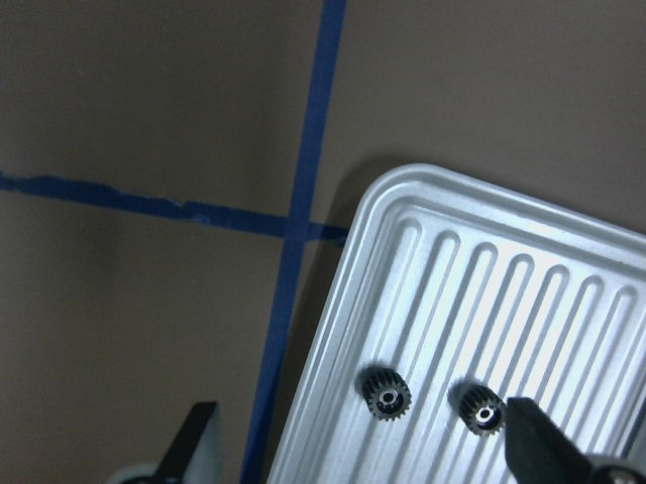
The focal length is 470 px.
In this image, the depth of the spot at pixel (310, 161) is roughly 216 mm.
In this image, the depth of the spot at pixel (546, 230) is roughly 231 mm.
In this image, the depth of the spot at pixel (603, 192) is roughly 233 mm.
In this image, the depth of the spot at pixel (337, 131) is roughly 215 mm.
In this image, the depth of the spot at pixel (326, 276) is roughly 226 mm.
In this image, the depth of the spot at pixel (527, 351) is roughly 242 mm.
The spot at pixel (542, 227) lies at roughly 230 mm from the camera.
